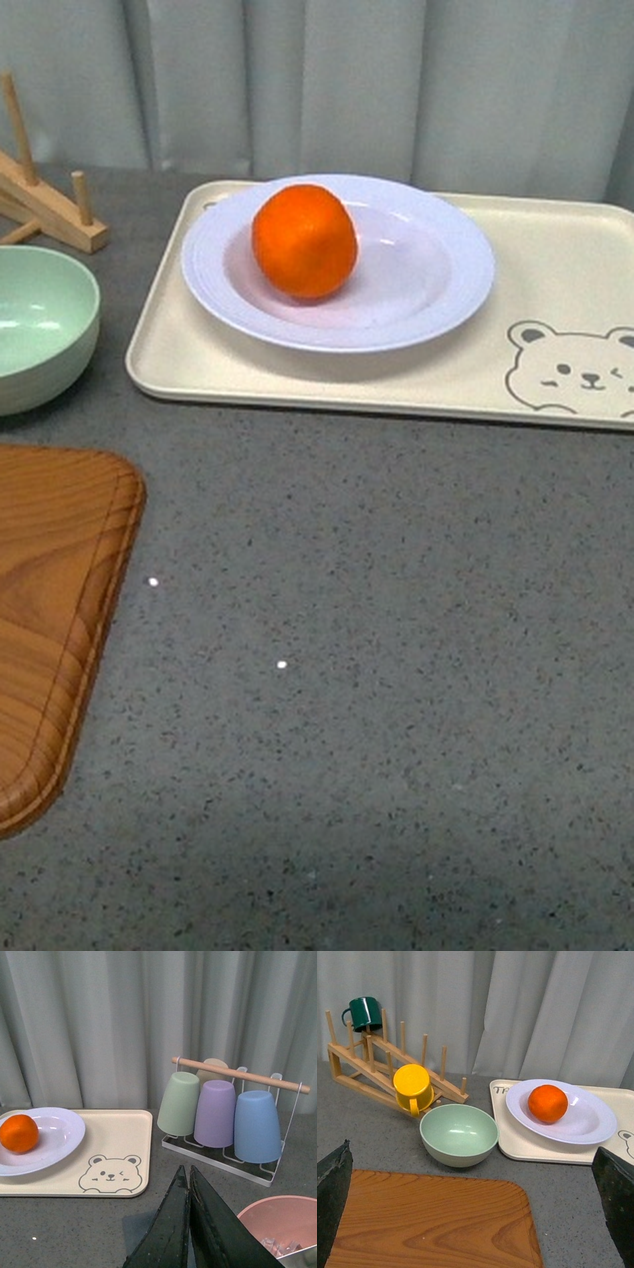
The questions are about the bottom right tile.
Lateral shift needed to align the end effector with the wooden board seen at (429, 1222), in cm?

left 3 centimeters

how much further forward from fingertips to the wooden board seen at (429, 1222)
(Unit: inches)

7 inches

